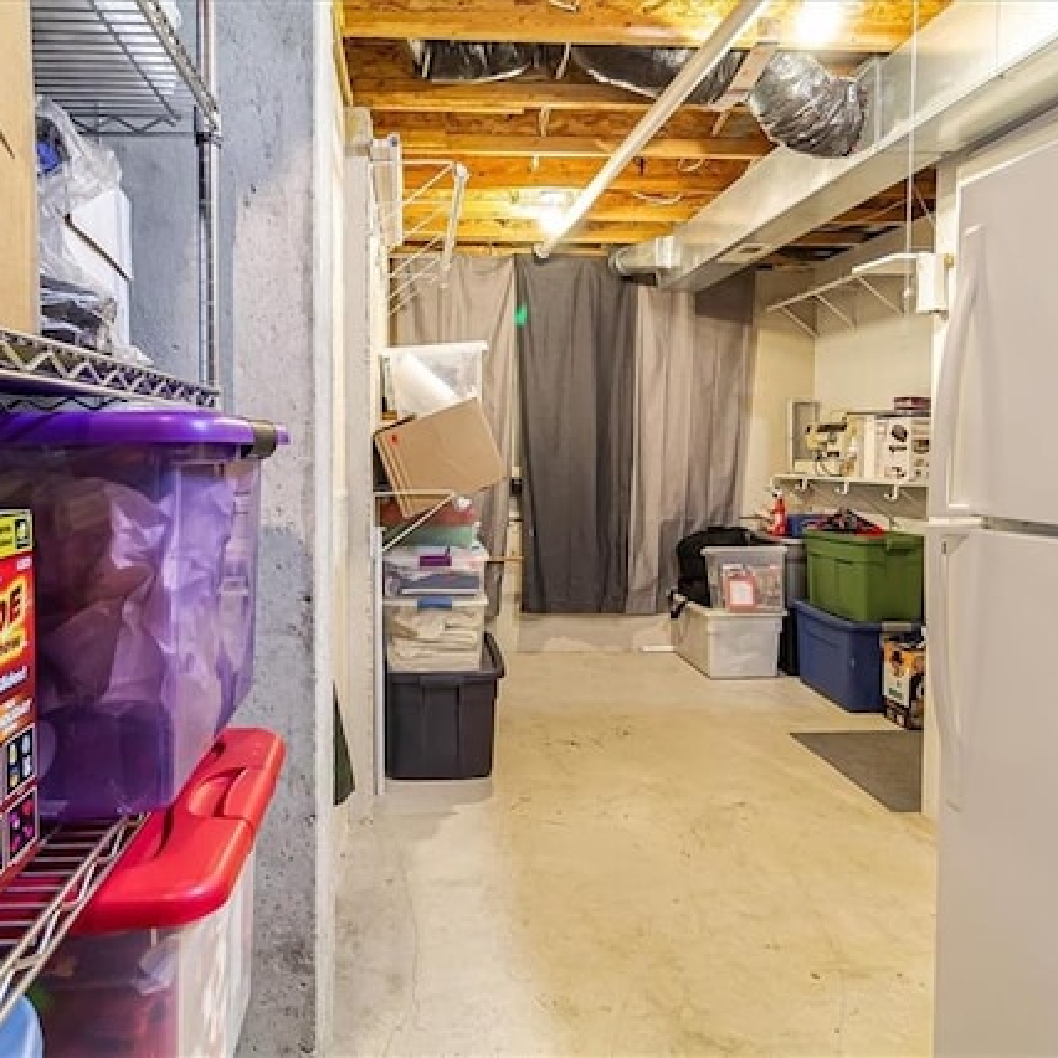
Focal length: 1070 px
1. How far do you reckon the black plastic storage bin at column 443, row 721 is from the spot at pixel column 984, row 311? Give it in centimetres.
240 cm.
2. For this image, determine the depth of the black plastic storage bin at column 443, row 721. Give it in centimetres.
393 cm.
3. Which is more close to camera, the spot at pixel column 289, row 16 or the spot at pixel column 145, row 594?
The spot at pixel column 145, row 594.
